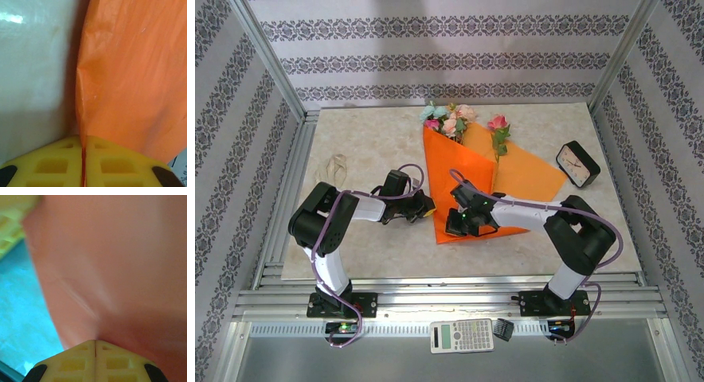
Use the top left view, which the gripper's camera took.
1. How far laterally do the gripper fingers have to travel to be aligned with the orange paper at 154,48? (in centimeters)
From here, 3.9 cm to the right.
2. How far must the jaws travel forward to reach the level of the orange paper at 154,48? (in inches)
About 1.6 in along the axis.
